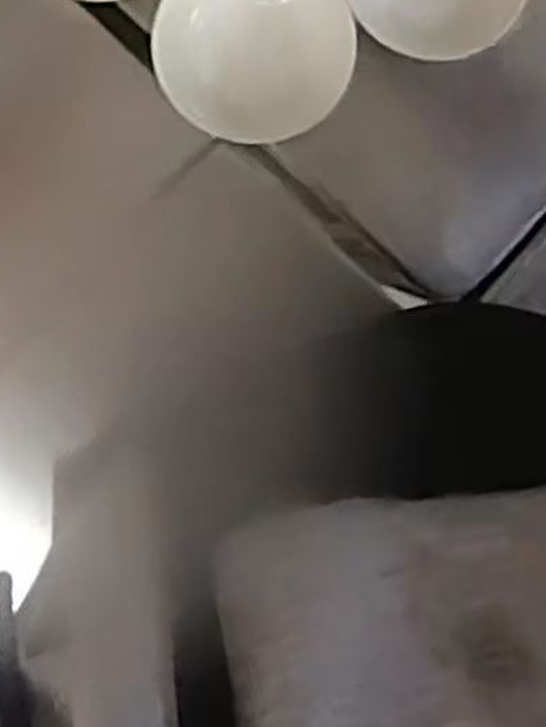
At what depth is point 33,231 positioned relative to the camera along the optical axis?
623 mm

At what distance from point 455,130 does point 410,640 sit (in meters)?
0.32

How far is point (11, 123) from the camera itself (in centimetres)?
61.0

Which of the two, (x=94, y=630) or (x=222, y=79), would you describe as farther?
(x=222, y=79)

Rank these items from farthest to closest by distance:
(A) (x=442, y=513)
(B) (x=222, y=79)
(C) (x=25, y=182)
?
(C) (x=25, y=182) → (B) (x=222, y=79) → (A) (x=442, y=513)

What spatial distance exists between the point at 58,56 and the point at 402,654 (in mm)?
468

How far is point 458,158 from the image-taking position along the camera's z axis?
1.636 ft

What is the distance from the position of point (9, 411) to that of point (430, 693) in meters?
0.29

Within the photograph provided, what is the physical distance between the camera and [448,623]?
0.24m

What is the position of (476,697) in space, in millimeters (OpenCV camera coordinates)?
(44, 71, 233)

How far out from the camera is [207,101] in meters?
0.46

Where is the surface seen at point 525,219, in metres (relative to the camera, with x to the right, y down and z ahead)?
(0.124, -0.070, 0.493)

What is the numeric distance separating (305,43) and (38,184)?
0.23m

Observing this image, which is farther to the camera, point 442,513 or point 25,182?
point 25,182

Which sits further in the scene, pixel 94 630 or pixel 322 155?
pixel 322 155

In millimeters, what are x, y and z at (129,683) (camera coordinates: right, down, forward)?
(-29, 64, 229)

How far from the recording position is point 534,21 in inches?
19.17

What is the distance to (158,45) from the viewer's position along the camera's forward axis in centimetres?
44.1

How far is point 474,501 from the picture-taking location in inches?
10.50

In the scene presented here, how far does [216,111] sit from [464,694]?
0.977 feet

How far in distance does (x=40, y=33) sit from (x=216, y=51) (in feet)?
0.65

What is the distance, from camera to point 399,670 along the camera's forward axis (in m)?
0.24

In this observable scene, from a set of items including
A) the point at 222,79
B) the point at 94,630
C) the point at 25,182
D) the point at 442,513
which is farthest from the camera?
the point at 25,182
